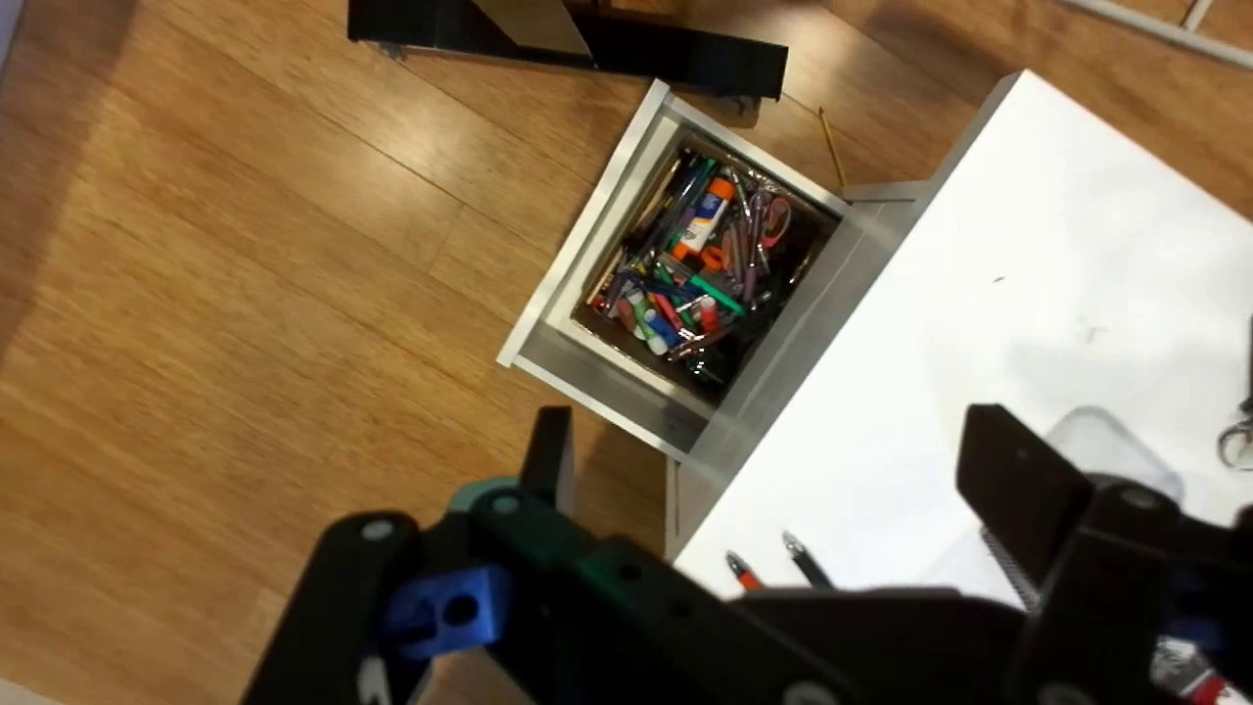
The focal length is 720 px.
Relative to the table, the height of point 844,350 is 0 mm.
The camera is 461 mm above the table.
